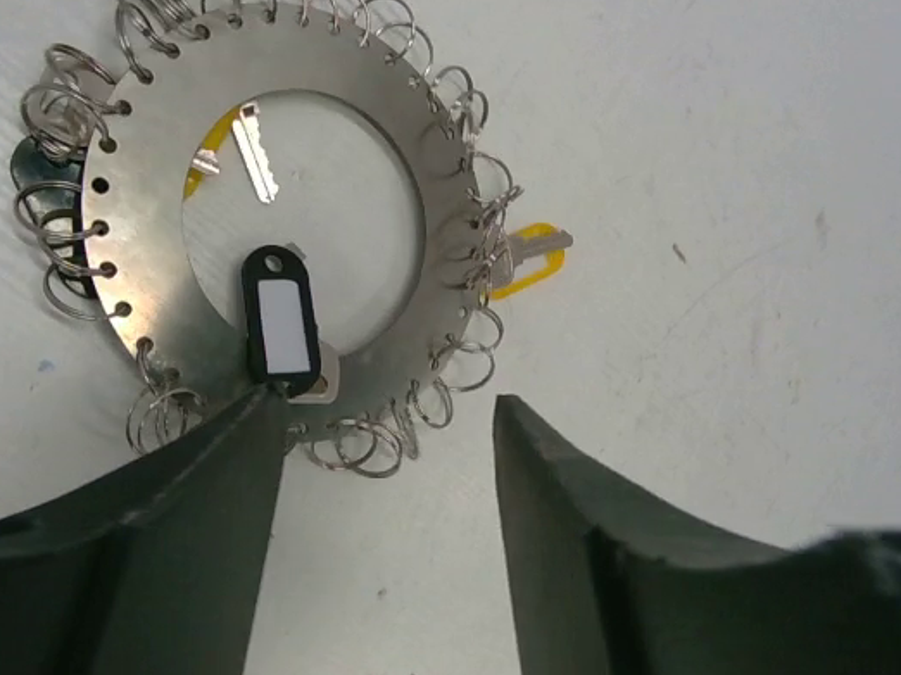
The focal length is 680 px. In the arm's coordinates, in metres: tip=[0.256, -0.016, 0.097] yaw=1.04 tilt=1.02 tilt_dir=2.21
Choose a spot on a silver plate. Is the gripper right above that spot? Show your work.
Silver plate: pixel (258, 59)
Spot straight below the gripper: (256, 382)
Error right in the picture ≈ -0.006 m
Error up in the picture ≈ 0.102 m
Picture right, in the arm's axes = (cos(yaw), sin(yaw)) = (cos(1.04), sin(1.04)) = (0.506, 0.862)
Picture up, in the arm's axes = (-sin(yaw), cos(yaw)) = (-0.862, 0.506)
Move = error right × picture right + error up × picture up = -0.006 × (0.506, 0.862) + 0.102 × (-0.862, 0.506) = (-0.091, 0.046) m
Target = tip + move = (0.256, -0.016) + (-0.091, 0.046) = (0.165, 0.030) m
Length of the move = √((-0.091)² + 0.046²) = 0.102 m
Lined up (within 0.02 m)? 0.102 ≥ 0.02, so no
